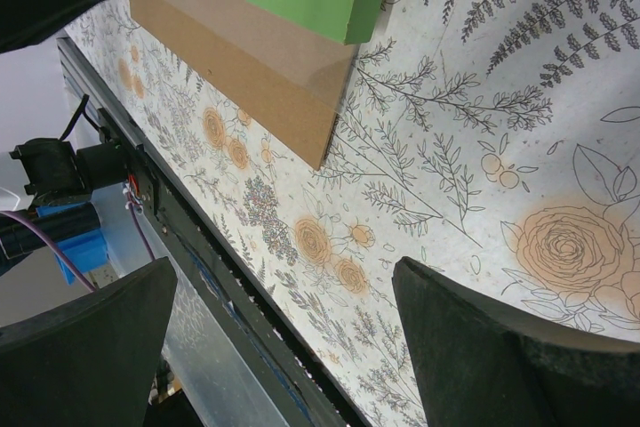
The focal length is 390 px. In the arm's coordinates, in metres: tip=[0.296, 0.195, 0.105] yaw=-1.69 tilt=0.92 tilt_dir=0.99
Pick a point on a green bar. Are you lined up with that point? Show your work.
Green bar: pixel (338, 18)
Where the gripper would land, going straight down: (429, 191)
Error right in the picture ≈ -0.043 m
Error up in the picture ≈ 0.082 m
Picture right, in the arm's axes = (cos(yaw), sin(yaw)) = (cos(-1.69), sin(-1.69)) = (-0.119, -0.993)
Picture up, in the arm's axes = (-sin(yaw), cos(yaw)) = (0.993, -0.119)
Move = error right * picture right + error up * picture up = -0.043 * (-0.119, -0.993) + 0.082 * (0.993, -0.119) = (0.087, 0.033) m
Target = tip + move = (0.296, 0.195) + (0.087, 0.033) = (0.383, 0.228) m
Length of the move = sqrt(0.087^2 + 0.033^2) = 0.093 m
Lined up (within 0.02 m)? 0.093 >= 0.02, so no
